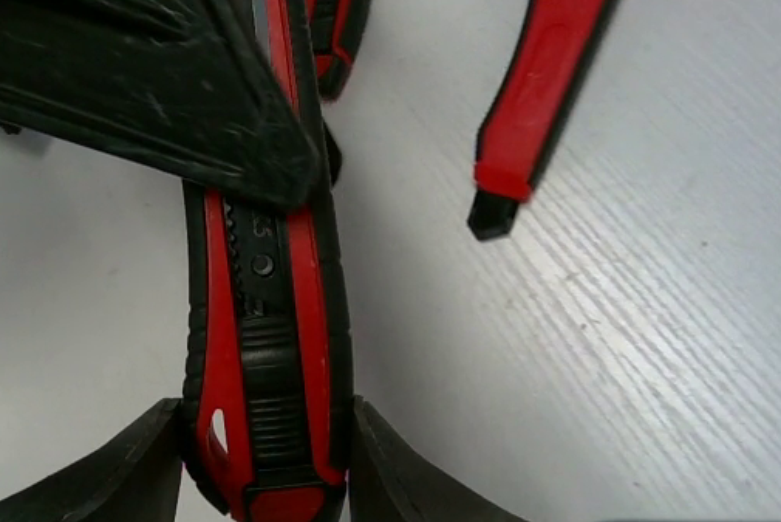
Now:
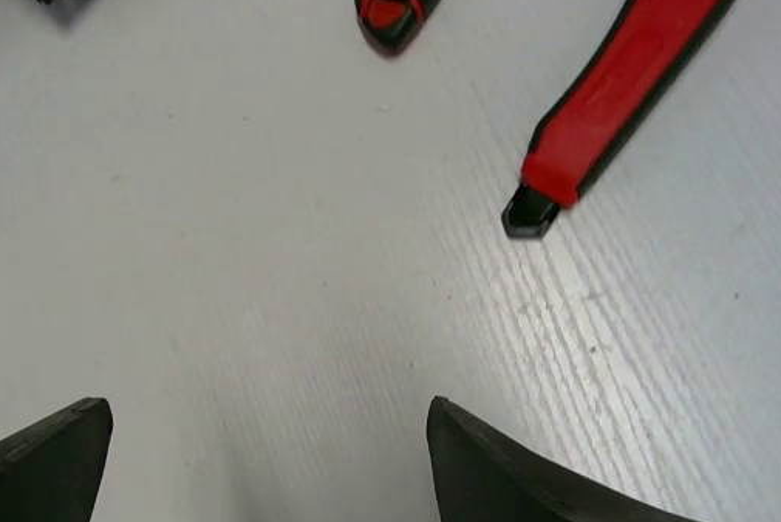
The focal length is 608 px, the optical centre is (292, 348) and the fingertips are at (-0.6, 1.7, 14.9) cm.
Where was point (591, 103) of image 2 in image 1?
[521, 101]
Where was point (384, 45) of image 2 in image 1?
[322, 95]
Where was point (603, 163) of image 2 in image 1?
[547, 152]
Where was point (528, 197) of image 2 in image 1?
[487, 200]
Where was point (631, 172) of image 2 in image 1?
[576, 153]
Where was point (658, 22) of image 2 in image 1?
[562, 13]
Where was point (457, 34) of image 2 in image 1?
[386, 67]
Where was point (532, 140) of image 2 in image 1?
[477, 147]
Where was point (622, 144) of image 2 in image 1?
[560, 131]
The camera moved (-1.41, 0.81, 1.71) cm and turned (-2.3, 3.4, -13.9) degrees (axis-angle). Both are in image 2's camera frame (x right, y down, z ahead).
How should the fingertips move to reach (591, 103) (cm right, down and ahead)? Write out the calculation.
In image 1: (521, 101)
Lens distortion: small
With the camera's turn undone = (521, 101) rotated by (2.3, -3.4, 13.9) degrees = (539, 136)
Parallax in x = 539 − 591 = -52 px
Pixels from centre = 539 − 292 = 247 px
Depth = (focal length × move right − pixels from centre × move ahead) / parallax = (608 × (-1.41) − 247 × 1.71) / (-52) = (-857.28 − 422.37) / (-52) = -1279.65 / (-52) = 24.6 cm
Right of the camera ≈ 12.3 cm
Down from the camera ≈ -10.1 cm
Offset = (right, down, depth) − fingertips = (12.3, -10.1, 24.6) − (-0.6, 1.7, 14.9) = (12.9, -11.8, 9.7) cm
Would closing now pinch that exact spot? no
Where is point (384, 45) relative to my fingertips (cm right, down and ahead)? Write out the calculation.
In image 1: (322, 95)
Lens distortion: small
With the camera's turn undone = (322, 95) rotated by (2.3, -3.4, 13.9) degrees = (350, 78)
Parallax in x = 350 − 384 = -34 px
Pixels from centre = 350 − 292 = 58 px
Depth = (focal length × move right − pixels from centre × move ahead) / parallax = (608 × (-1.41) − 58 × 1.71) / (-34) = (-857.28 − 99.18) / (-34) = -956.46 / (-34) = 28.1 cm
Right of the camera = (x − centre x) × depth / focal length = (384 − 292) × 28.1 / 608 = 4.3 cm
Down from the camera = (y − centre y) × depth / focal length = (45 − 348) × 28.1 / 608 = -14.0 cm
Offset = (right, down, depth) − fingertips = (4.3, -14.0, 28.1) − (-0.6, 1.7, 14.9) = (4.9, -15.7, 13.2) cm
Would closing now pinch that exact spot? no
